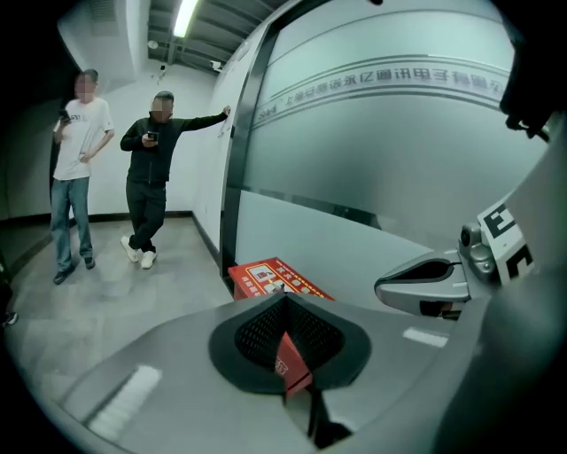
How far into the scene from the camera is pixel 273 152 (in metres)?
0.638

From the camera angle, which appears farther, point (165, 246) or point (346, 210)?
point (165, 246)

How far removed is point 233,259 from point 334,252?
35.09 inches

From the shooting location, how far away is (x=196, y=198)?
2245 millimetres

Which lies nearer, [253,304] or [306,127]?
[253,304]

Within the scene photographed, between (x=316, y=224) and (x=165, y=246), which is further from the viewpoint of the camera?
(x=165, y=246)

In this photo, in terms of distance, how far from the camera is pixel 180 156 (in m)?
2.049

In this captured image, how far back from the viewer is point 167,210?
89.48 inches

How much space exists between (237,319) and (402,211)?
40.7cm

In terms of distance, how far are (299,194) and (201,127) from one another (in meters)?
1.248

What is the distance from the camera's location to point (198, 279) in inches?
40.51

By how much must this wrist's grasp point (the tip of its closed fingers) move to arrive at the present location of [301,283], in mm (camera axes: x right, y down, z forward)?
(52, 118, 271)

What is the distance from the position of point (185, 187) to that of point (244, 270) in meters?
2.835

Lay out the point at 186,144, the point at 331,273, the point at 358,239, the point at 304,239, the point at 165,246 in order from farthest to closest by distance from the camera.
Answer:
the point at 186,144, the point at 165,246, the point at 304,239, the point at 331,273, the point at 358,239

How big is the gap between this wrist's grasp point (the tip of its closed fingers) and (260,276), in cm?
28.7

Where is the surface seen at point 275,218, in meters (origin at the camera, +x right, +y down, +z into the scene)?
(-0.032, -0.037, 0.650)

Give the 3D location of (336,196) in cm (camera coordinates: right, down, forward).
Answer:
(17.9, -9.8, 41.4)

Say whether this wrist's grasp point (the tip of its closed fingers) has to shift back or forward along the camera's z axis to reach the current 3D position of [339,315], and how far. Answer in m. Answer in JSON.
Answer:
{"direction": "back", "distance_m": 0.047}

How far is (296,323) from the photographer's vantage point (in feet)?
0.273

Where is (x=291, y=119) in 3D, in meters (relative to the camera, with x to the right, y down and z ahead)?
(0.048, -0.502, 0.528)

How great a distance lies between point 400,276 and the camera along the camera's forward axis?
124mm

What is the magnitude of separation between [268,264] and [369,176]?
41.8 cm

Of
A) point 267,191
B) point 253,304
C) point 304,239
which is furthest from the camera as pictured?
point 267,191

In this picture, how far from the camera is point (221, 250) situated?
1.009 meters

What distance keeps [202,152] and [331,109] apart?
2.221 metres

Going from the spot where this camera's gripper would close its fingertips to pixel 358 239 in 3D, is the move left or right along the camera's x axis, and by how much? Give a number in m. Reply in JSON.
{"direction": "right", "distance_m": 0.223}

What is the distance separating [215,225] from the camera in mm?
1250
